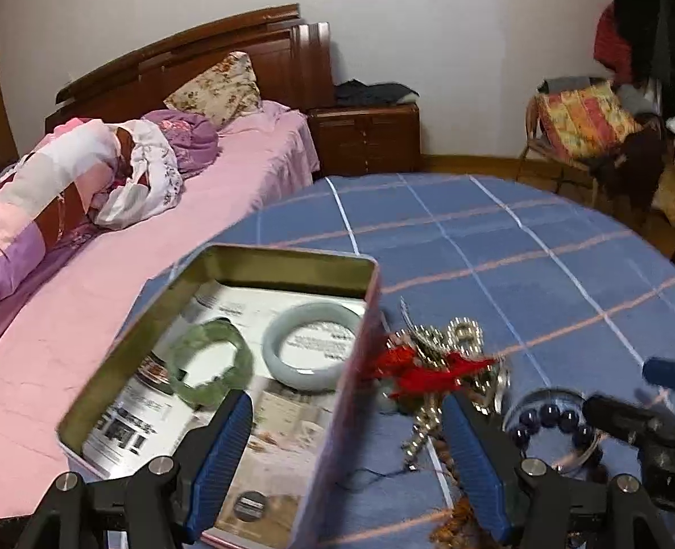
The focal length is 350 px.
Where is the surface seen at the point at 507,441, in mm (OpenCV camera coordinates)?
(45, 43, 77)

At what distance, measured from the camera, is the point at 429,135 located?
1.96m

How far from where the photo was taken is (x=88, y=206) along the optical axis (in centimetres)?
77.2

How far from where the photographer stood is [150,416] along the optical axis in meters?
0.19

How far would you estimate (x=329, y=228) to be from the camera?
0.36m

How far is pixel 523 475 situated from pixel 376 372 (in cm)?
13.9

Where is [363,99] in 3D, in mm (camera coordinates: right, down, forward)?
(127, -890, 1616)

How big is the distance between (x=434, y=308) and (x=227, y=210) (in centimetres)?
66.9

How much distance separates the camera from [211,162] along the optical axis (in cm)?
114.0

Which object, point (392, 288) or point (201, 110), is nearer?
point (392, 288)

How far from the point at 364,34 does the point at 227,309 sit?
1929 mm

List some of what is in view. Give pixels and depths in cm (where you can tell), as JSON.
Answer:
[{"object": "pink bed", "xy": [115, 265], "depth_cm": 66.0}, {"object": "rolled patchwork quilt", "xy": [1, 254]}, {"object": "open pink tin", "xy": [342, 442]}, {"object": "blue checked tablecloth", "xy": [541, 277], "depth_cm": 27.6}, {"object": "green bangle", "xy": [211, 362]}, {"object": "pale bangle", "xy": [311, 345]}]

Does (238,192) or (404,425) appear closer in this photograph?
(404,425)

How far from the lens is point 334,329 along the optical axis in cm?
25.2

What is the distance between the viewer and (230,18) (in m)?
1.46

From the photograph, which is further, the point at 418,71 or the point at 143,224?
the point at 418,71

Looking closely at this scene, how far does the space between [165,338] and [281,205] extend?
219 mm

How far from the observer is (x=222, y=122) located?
145.4 centimetres
